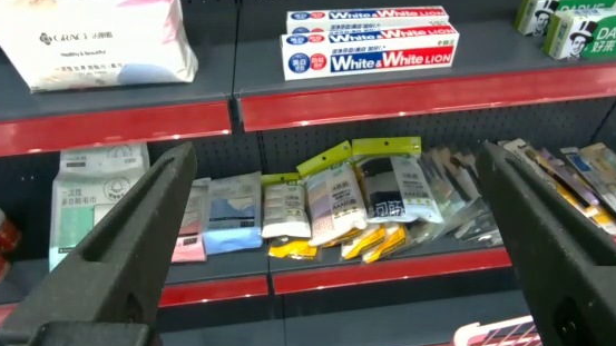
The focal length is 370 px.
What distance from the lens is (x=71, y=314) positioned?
0.067 m

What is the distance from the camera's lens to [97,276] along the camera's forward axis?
0.076 meters

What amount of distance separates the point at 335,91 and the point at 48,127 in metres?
0.339

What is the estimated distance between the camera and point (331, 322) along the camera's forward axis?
105.2cm

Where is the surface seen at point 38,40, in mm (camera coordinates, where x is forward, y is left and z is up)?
(399, 295, 145)

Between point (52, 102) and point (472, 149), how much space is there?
86.9cm

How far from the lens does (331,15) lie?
486 mm

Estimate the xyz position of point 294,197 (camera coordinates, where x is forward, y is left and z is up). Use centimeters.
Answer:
(82.5, 3.3, -5.5)

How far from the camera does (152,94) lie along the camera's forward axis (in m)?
0.446

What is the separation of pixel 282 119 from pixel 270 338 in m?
0.788

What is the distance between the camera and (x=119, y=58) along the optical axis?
417 millimetres

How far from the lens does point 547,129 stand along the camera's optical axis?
93.0 cm

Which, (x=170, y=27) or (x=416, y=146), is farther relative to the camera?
(x=416, y=146)

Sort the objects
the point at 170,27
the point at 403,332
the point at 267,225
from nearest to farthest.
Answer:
the point at 170,27
the point at 267,225
the point at 403,332

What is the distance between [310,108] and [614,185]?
81.4 centimetres

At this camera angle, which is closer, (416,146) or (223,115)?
(223,115)

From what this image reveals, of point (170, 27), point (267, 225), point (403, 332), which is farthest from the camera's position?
point (403, 332)

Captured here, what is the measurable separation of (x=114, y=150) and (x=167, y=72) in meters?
0.420

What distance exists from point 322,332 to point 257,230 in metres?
0.454

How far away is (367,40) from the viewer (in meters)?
0.427

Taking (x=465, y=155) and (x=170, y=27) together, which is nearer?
(x=170, y=27)

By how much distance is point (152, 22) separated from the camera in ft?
1.299

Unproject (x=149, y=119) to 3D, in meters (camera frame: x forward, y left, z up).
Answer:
(0.433, 0.188, 0.063)
